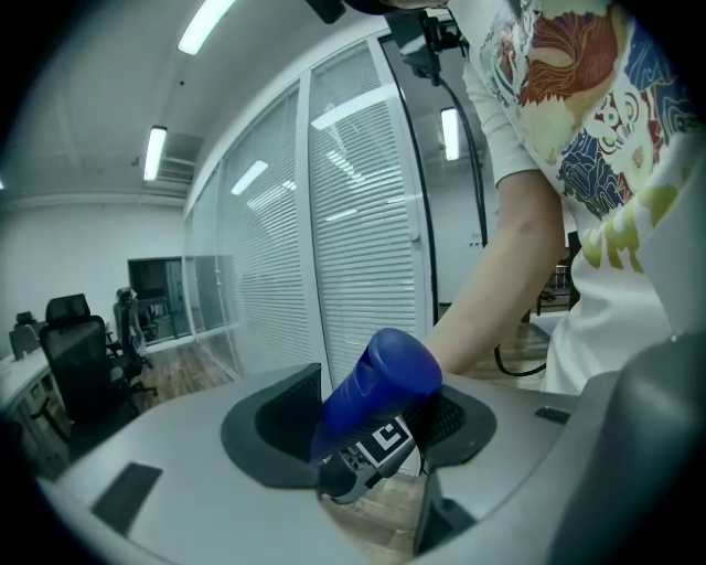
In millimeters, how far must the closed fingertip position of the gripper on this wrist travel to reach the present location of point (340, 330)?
639

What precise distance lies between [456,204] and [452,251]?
41.50 inches

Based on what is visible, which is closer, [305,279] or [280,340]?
[305,279]

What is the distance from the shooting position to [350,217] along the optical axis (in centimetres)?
63.4

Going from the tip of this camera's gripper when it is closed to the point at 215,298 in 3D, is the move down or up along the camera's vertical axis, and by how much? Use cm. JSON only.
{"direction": "down", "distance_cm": 12.4}

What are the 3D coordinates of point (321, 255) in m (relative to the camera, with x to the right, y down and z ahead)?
(-0.162, -0.121, 0.723)

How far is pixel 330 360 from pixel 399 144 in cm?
97.6

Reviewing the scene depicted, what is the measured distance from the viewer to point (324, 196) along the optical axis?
681mm

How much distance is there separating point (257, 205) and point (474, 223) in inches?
155.59

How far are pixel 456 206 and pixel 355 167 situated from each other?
362.7 cm

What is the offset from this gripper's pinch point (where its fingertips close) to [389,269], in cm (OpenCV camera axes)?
(10.5, -10.0, 47.4)

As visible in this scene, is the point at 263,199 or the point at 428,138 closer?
the point at 263,199

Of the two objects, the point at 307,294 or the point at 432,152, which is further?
the point at 432,152

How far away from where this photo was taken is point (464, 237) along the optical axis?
10.647 ft

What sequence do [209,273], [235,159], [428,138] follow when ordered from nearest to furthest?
[235,159] → [209,273] → [428,138]

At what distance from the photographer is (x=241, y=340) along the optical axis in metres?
1.31

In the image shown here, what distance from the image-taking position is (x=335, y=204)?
659 millimetres

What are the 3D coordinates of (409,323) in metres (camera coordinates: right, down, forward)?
(0.185, 0.147, 0.571)

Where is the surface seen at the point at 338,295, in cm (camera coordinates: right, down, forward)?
(-8.5, 5.3, 70.5)

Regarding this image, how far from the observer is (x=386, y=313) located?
0.61 m

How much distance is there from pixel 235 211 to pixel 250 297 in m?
0.73

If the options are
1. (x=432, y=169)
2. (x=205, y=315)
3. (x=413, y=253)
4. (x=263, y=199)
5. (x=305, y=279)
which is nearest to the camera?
(x=413, y=253)

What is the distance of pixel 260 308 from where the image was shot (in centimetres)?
103.7

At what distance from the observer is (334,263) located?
0.69 m

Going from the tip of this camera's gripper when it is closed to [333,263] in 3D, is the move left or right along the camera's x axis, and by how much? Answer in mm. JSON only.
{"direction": "left", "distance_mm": 111}

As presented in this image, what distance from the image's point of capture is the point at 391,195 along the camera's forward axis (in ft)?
1.79

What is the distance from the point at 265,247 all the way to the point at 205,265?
5.029ft
